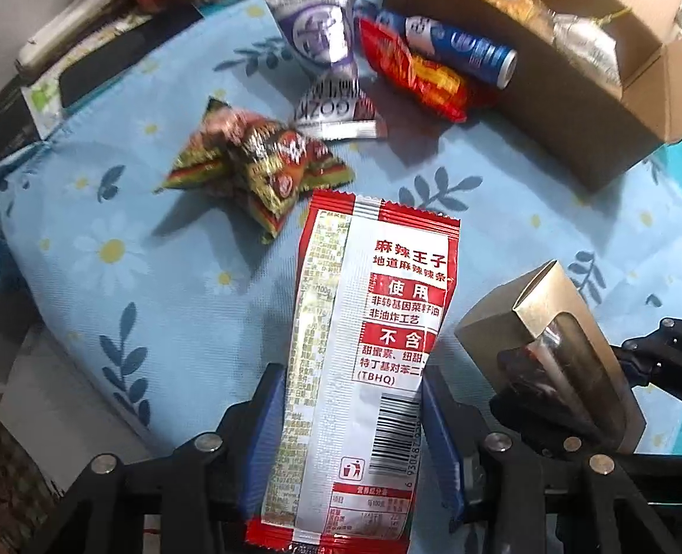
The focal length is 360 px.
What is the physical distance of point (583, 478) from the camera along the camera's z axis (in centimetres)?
5.9

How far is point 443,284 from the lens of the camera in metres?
0.124

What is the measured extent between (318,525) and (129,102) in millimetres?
281

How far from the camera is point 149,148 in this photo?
0.672 ft

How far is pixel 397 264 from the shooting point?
0.126 metres

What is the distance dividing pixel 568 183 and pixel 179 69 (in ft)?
1.030

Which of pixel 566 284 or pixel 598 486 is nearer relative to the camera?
pixel 598 486

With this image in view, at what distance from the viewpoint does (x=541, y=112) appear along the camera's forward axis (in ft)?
0.718

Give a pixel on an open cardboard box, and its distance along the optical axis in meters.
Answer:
(556, 57), 0.167 meters

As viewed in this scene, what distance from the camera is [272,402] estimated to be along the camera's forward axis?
98mm

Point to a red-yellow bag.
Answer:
[415, 69]

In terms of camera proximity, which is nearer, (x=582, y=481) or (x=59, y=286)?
(x=582, y=481)

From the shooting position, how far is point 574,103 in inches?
7.41

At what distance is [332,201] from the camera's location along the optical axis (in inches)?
5.34

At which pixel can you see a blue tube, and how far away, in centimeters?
(462, 45), 19.2 centimeters

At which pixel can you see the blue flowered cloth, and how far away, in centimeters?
(185, 328), 17.8 centimeters

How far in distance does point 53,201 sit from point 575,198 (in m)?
0.385

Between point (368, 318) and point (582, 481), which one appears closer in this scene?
point (582, 481)

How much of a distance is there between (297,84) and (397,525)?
0.262 meters

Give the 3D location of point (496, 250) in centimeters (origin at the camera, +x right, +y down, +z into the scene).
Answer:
(9.9, -1.7, 21.4)

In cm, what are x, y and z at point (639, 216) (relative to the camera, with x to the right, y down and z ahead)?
(26.9, -5.5, 24.1)
